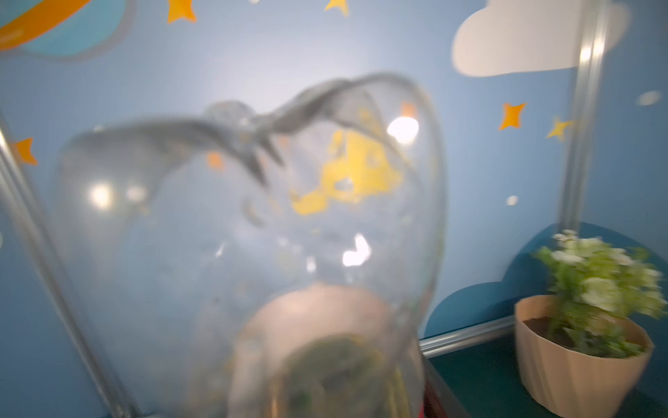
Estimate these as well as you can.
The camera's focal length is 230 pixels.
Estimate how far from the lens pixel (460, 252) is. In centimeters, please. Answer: Somewhere near 59 centimeters.
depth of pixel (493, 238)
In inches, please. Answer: Depth: 23 inches.
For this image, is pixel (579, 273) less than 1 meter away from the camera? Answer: Yes.
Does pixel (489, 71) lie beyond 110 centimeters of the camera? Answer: No.
